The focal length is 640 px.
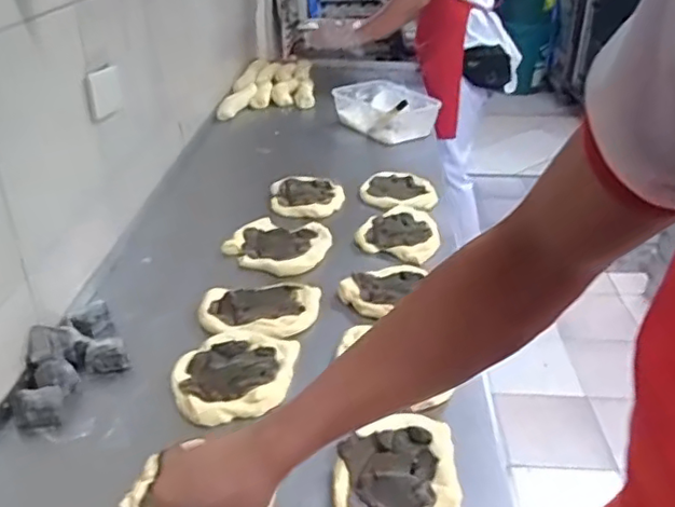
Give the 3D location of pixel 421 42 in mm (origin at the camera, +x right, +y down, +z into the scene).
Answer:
(280, -706, 2139)

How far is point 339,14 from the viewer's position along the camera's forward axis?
2.721 m

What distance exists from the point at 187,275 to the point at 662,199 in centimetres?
92.1

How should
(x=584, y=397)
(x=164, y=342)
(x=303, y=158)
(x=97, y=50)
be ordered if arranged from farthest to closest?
(x=584, y=397) > (x=303, y=158) > (x=97, y=50) > (x=164, y=342)

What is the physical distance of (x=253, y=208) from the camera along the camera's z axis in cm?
132.6

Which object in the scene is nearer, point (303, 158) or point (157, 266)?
point (157, 266)

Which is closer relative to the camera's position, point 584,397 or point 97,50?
point 97,50

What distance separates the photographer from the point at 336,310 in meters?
1.000

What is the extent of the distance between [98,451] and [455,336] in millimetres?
530

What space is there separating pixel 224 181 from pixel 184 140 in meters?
0.214

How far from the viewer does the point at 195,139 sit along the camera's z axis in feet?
5.096

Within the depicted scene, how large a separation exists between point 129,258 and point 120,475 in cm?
47.0

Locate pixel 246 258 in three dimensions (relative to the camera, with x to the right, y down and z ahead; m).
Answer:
(-0.157, 0.008, 1.103)

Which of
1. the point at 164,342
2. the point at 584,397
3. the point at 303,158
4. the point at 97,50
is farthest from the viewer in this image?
the point at 584,397

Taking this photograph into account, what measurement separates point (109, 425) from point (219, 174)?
2.399ft

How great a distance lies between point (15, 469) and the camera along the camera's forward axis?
73.2 cm

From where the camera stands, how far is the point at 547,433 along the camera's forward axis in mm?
1822

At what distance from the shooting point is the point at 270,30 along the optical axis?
7.832ft

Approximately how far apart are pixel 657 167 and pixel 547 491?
162.5 centimetres

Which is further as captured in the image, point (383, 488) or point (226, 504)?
point (383, 488)

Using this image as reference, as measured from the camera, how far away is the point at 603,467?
1.760 meters

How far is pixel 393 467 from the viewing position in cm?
71.7

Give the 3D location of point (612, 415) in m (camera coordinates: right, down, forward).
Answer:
(0.795, 0.468, 1.844)
